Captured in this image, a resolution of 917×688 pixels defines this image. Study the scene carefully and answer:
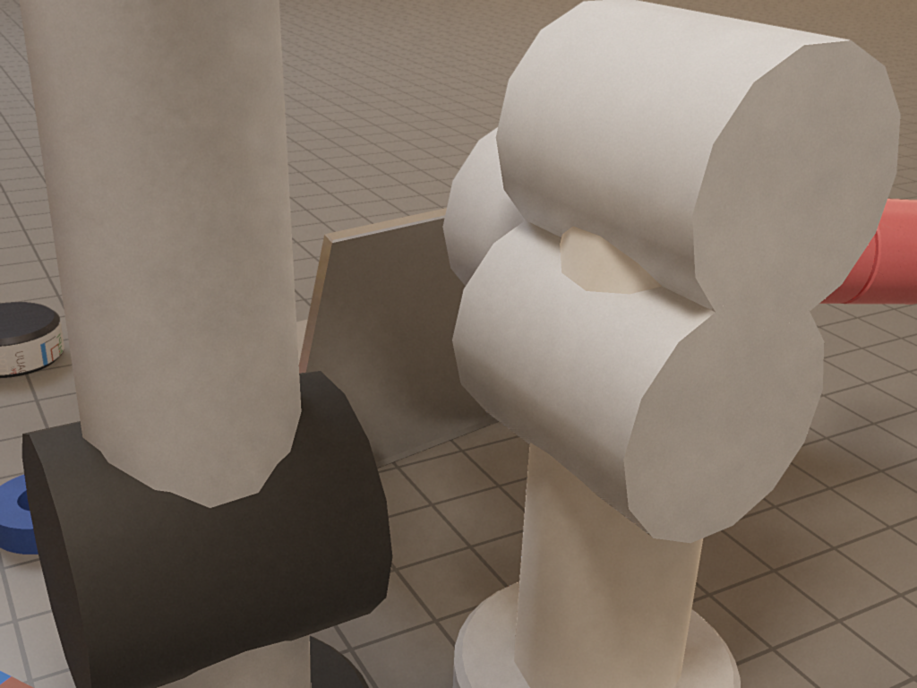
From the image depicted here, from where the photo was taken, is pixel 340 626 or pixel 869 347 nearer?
pixel 340 626

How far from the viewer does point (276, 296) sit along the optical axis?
0.37m

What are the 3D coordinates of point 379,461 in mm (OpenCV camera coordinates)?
(-56, 83, 737)

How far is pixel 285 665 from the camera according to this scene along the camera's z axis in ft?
1.42

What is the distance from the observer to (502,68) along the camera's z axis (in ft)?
7.13

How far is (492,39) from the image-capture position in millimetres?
2513

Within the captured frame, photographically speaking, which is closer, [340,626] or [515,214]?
[515,214]

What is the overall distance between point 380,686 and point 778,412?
0.852ft

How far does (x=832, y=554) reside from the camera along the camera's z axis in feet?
2.19

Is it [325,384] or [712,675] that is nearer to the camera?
[325,384]

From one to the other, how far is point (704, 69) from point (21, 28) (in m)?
2.43

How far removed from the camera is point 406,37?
2505 millimetres

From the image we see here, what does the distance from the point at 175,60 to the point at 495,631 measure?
1.107ft

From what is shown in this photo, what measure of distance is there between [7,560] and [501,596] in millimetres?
305

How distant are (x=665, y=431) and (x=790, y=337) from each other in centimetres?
6.7

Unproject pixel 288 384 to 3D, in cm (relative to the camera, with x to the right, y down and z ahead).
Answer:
(-6.4, 1.5, 39.4)

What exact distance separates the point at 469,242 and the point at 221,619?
0.731 ft

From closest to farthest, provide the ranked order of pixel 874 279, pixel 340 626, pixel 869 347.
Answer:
pixel 874 279 → pixel 340 626 → pixel 869 347

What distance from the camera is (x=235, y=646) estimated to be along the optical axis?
398mm

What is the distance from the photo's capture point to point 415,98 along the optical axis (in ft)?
6.16

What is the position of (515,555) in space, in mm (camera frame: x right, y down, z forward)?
(36, 133, 654)

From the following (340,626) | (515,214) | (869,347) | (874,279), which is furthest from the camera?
(869,347)

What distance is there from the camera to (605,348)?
15.58 inches
